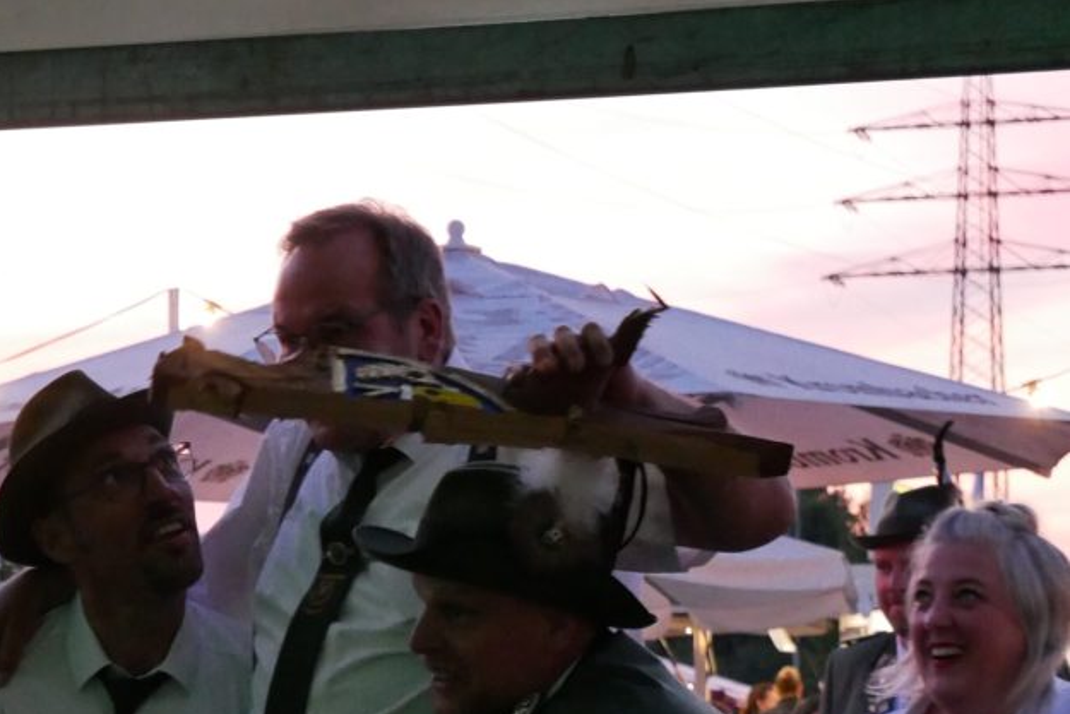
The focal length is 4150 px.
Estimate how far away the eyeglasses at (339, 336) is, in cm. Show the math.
Edge pixels: (256, 338), (401, 328)
True size ≈ 16.0 cm
Size in the image = sqrt((401 - 256)^2 + (338 - 328)^2) = 145 px
Depth = focal length * true size / size in the image = 4150 * 16.0 / 145 = 457.9 cm
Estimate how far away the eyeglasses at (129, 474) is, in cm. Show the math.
Edge pixels: (80, 478), (189, 477)
True size ≈ 12.3 cm
Size in the image = sqrt((189 - 80)^2 + (478 - 477)^2) = 109 px
Depth = focal length * true size / size in the image = 4150 * 12.3 / 109 = 468.3 cm
